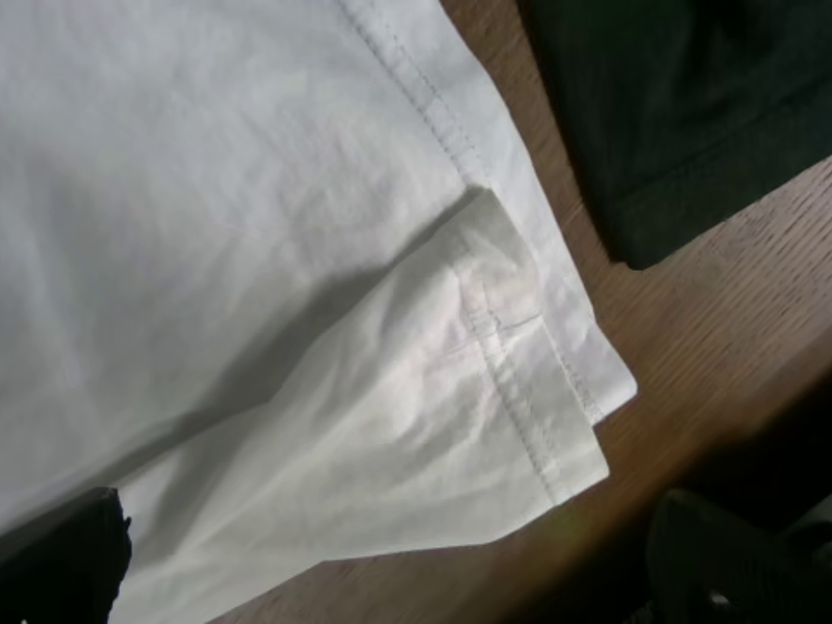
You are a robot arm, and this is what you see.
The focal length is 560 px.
- Give the distance from the end effector fingertips to the dark cloth near [715, 92].
- 13.7cm
- Give the distance from the end effector fingertips to the white cloth near [203, 300].
- 9.6cm
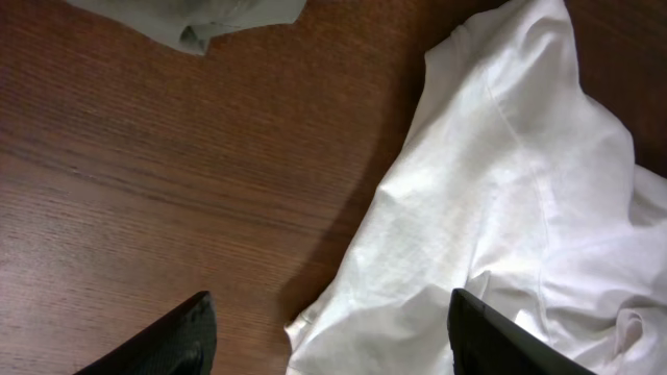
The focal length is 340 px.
- Give the distance from the end effector fingertips to the white cloth near [517, 214].
- 13.1cm
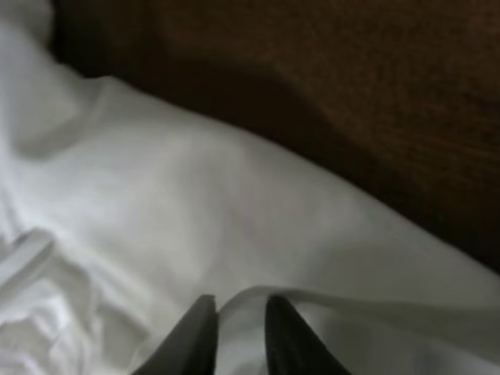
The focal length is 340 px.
- Give the distance from the end effector fingertips to the white cloth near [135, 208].
- 5.7cm
